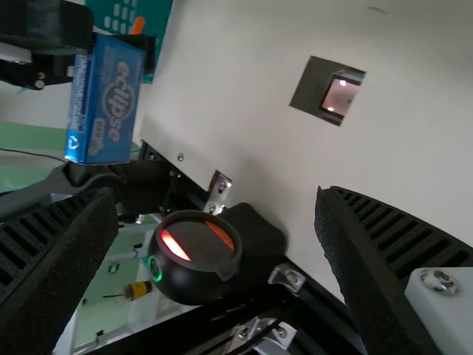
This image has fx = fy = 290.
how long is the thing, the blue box 7.6cm
